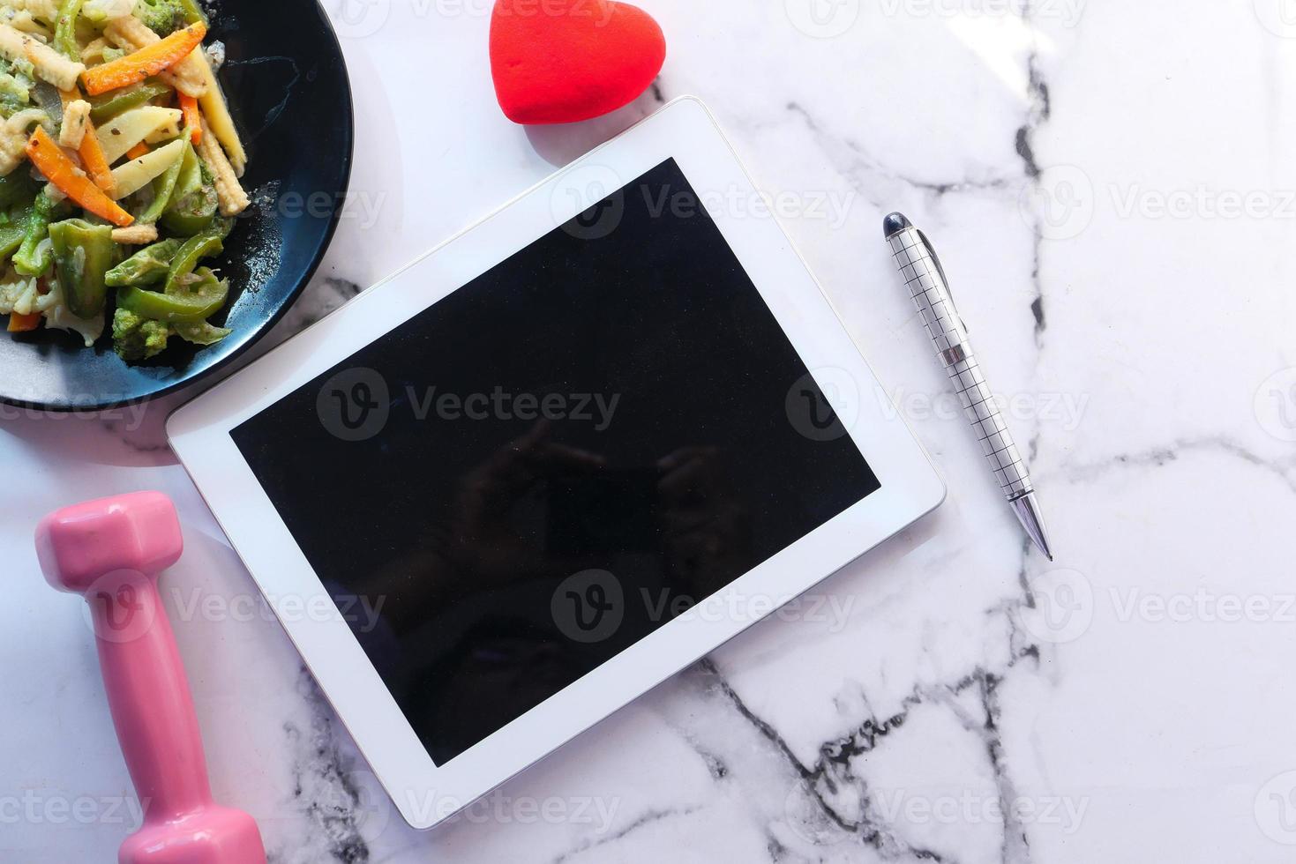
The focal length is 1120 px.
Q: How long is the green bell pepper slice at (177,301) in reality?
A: 3.9 centimetres.
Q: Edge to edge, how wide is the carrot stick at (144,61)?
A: 0.9 centimetres.
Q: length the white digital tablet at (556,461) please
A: 26.0 centimetres.
